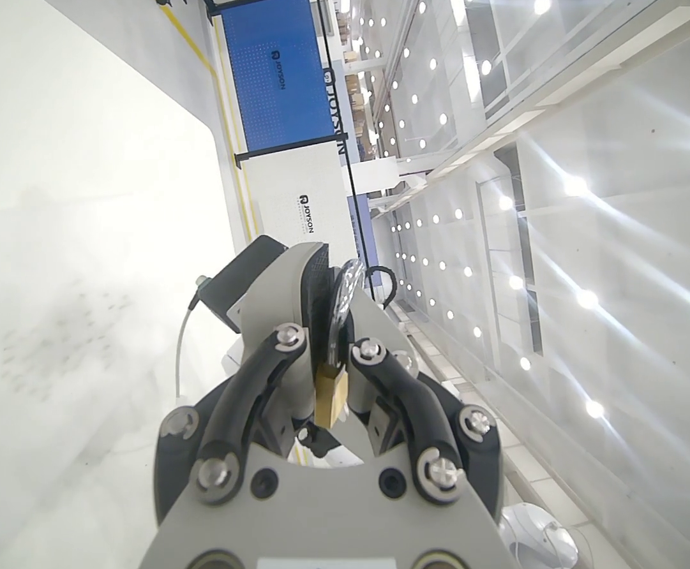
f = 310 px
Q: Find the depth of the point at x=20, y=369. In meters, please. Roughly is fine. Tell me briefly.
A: 0.2 m, roughly.
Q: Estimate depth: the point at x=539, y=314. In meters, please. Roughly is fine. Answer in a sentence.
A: It's roughly 4.7 m from the lens.
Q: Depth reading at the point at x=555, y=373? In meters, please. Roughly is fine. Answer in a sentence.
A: The camera is 4.7 m from the point at x=555, y=373.
